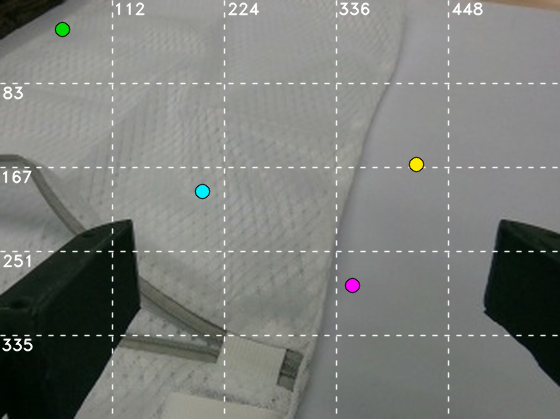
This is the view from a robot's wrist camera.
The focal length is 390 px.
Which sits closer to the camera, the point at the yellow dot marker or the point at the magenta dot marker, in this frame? The point at the magenta dot marker is in front.
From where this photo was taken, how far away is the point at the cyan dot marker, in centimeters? I'd say 20.5 centimetres.
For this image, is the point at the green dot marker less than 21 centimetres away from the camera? no
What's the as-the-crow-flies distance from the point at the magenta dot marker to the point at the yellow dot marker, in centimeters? That's roughly 8.6 centimetres.
